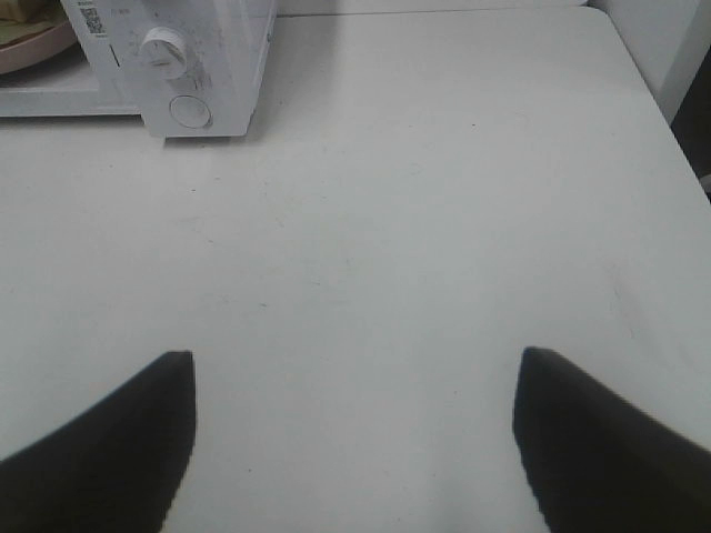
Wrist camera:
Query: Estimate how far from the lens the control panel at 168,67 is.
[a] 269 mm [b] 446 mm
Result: b
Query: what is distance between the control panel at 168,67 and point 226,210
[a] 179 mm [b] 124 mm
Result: b
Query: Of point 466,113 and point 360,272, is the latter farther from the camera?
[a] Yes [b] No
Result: b
